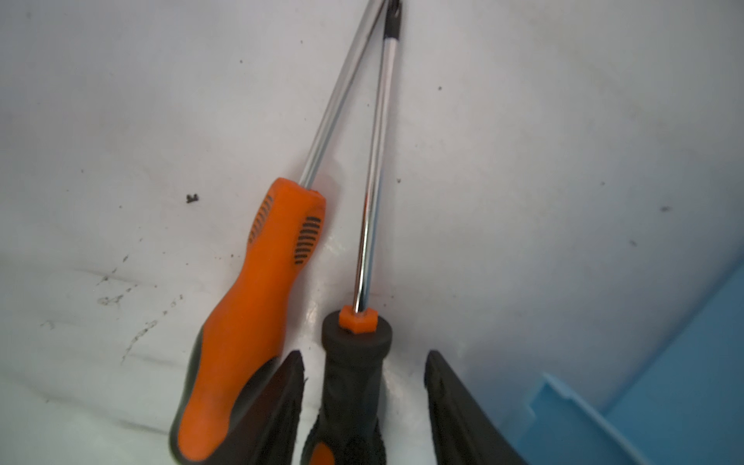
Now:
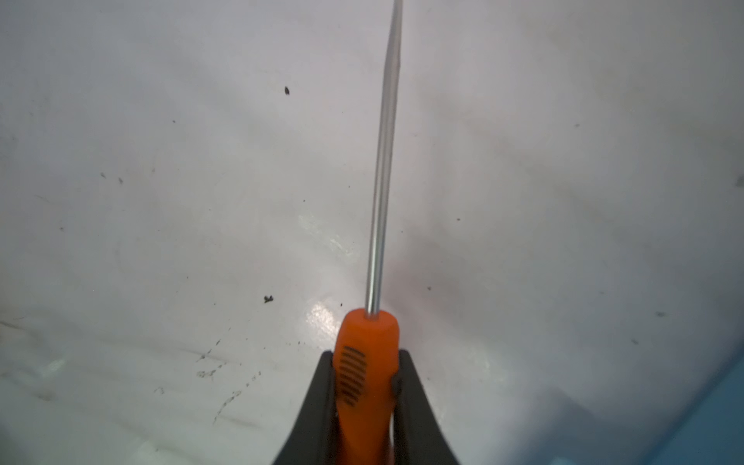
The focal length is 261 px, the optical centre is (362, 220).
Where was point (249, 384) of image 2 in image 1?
[167, 311]
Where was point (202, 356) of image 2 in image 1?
[105, 277]
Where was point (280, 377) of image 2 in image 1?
[206, 301]
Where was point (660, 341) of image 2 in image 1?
[655, 241]
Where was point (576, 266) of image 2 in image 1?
[570, 151]
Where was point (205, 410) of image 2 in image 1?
[109, 348]
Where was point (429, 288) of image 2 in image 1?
[396, 182]
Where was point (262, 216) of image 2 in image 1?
[185, 85]
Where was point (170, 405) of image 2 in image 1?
[63, 343]
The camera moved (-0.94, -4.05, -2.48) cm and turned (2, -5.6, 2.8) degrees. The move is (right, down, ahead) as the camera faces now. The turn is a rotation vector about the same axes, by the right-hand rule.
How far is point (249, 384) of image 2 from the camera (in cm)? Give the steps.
Match in image 1: (167, 311)
Lens distortion: small, but non-square pixels can throw off triangulation
Estimated depth ≈ 14.7 cm
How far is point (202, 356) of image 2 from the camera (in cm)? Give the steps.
Match in image 1: (105, 277)
Lens distortion: small, but non-square pixels can throw off triangulation
Estimated depth ≈ 15.2 cm
